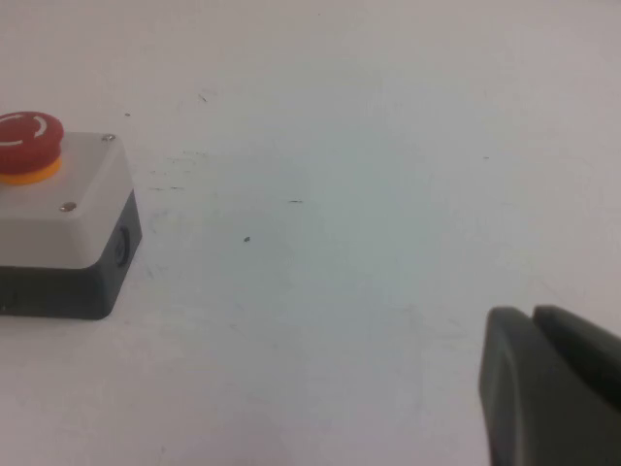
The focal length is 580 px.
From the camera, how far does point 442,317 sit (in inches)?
11.79

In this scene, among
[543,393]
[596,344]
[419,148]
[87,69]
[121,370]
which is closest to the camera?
[543,393]

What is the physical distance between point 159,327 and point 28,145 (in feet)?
0.341

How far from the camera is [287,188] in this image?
1.264 ft

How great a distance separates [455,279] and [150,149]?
0.232m

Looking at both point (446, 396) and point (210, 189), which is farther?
point (210, 189)

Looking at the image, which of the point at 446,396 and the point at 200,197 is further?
the point at 200,197

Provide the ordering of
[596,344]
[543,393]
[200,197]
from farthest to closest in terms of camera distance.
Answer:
[200,197], [596,344], [543,393]

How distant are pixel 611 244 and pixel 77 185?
0.294 meters

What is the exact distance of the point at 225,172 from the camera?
400 mm

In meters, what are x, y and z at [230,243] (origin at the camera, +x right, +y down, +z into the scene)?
(-0.042, 0.002, 0.342)

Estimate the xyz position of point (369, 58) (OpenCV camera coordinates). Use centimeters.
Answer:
(6.1, -16.7, 54.4)

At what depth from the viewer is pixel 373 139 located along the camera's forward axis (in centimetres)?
43.5

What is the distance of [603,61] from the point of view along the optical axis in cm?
54.5

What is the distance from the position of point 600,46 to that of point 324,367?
1.567 feet

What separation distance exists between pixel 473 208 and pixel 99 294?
22.8cm

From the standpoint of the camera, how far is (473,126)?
0.451m

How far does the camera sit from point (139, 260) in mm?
330

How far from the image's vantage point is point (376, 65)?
53.3 centimetres

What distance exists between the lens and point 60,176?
0.274m

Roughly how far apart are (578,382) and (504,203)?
0.322 metres

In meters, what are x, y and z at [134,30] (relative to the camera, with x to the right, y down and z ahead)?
(-0.165, -0.205, 0.579)

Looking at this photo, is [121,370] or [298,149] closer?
[121,370]
